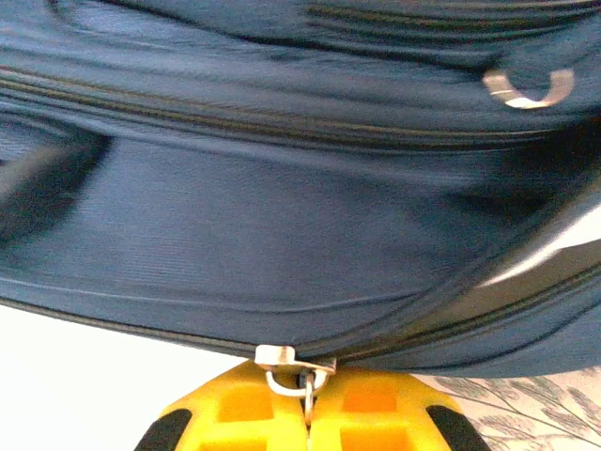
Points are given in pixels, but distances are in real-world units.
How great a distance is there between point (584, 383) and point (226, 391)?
139 mm

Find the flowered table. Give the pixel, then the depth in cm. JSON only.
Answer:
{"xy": [535, 405], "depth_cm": 13.5}

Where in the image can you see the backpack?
(283, 226)

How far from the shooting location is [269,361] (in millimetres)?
72

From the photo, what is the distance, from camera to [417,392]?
6.7 cm

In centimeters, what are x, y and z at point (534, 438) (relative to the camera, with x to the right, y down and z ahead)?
(8.4, 7.7, 13.1)

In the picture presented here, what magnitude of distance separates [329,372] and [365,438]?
0.053 feet

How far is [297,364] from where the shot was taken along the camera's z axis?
72mm

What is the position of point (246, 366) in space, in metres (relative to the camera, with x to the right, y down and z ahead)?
(-0.012, 0.030, 0.077)

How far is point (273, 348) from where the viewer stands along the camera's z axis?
73mm

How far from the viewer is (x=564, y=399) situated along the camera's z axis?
135 millimetres

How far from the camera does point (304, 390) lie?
0.223ft

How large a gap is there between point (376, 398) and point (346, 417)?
0.011 meters

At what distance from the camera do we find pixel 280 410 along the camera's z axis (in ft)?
0.210

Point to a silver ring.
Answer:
[526, 89]

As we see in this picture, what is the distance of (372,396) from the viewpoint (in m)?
0.070
